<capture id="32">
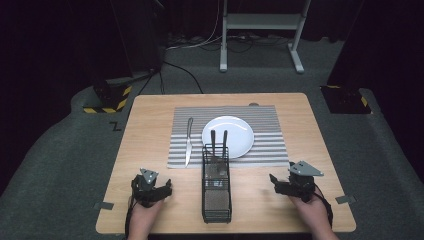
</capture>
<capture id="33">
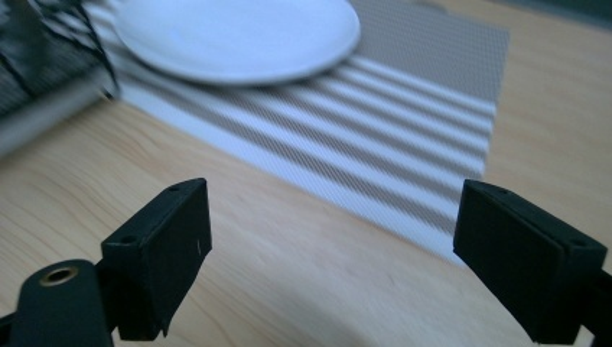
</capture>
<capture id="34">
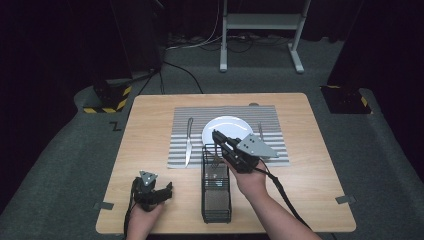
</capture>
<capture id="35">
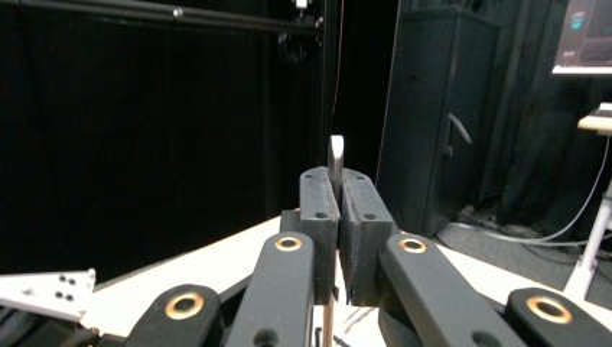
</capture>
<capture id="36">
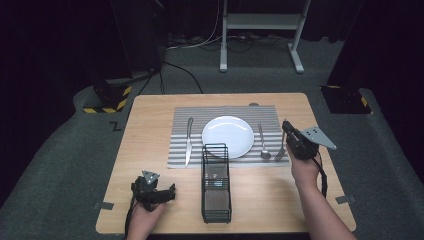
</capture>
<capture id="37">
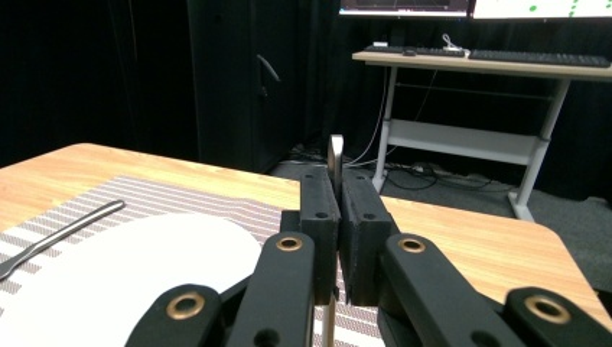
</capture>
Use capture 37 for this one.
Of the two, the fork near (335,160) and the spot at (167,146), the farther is the spot at (167,146).
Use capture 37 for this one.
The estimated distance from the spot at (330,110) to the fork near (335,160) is 197.9 centimeters.
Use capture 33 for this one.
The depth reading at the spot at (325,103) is 24.1 centimeters.
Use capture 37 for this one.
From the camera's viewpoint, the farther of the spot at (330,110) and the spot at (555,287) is the spot at (330,110).
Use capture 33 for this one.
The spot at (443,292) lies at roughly 15.9 centimeters from the camera.
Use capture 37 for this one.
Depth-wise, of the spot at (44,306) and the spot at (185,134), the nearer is the spot at (44,306).
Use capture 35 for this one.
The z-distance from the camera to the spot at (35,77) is 85.6 centimeters.
